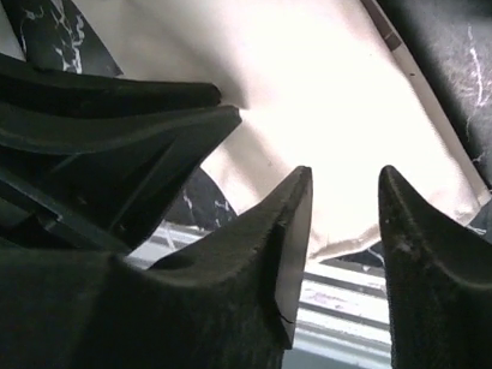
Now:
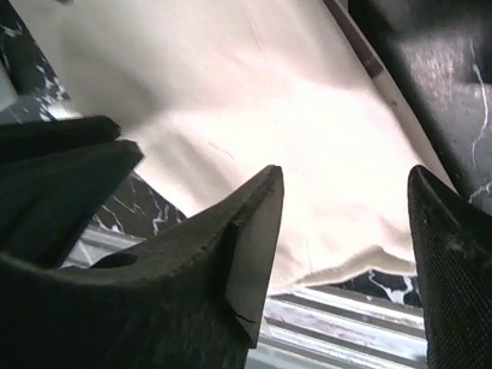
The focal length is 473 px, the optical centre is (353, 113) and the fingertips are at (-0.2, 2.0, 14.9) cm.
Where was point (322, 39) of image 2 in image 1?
[347, 16]
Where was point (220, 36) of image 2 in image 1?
[258, 15]
